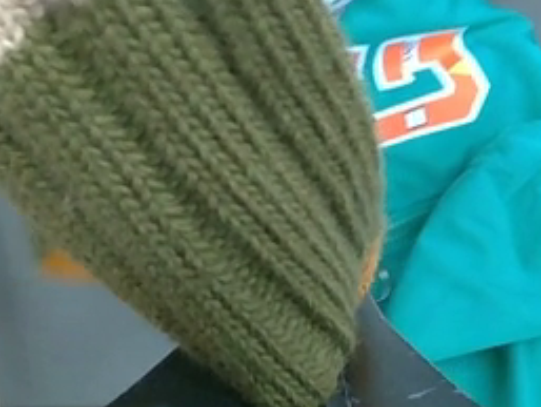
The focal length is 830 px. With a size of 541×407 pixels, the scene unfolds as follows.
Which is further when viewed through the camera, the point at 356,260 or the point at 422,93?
the point at 422,93

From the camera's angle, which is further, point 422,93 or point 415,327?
point 422,93

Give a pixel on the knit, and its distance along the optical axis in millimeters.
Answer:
[137,79], 63 millimeters

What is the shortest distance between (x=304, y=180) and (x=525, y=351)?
0.312 metres

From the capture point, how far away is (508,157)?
383 mm

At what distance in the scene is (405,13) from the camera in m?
0.440

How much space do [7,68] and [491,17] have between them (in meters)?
0.443

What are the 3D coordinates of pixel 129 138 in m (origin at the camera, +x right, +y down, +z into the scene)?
(-0.011, -0.005, 0.065)

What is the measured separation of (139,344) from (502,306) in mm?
180

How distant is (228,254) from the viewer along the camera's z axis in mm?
72

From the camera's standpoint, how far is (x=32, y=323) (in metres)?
0.426

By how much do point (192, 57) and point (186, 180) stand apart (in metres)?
0.011

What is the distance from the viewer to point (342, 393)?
3.42 inches

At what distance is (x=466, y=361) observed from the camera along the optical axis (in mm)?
352

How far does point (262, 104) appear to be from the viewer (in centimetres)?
6.8

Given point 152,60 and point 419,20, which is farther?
point 419,20

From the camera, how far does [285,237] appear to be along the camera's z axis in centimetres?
7.4

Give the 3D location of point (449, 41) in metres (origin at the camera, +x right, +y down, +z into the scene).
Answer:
(0.102, -0.092, 0.462)
